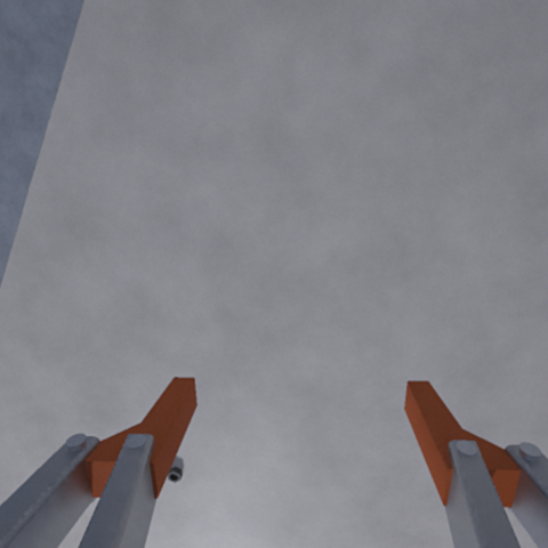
Query: For the next grasp on the nut at x=176, y=476, shift left or shift right?
Result: left
Query: To center the gripper on point x=434, y=80, go left or right?
Result: right
Query: Determine whether point x=33, y=389 is positioned to the right of the gripper in the frame.
Result: no
Query: To have my jaws aim straight at the nut at x=176, y=476, which way in my camera view: up or down?
Result: down
Query: How far ahead, along the approach direction, is the nut at x=176, y=476 from the gripper fingers? I need it in meters.
Result: 0.191
Query: Vertically, in the tool's frame, how far is it from the tool tip's line to point x=434, y=80? I need it in meters. Positive means up.
Result: +0.127
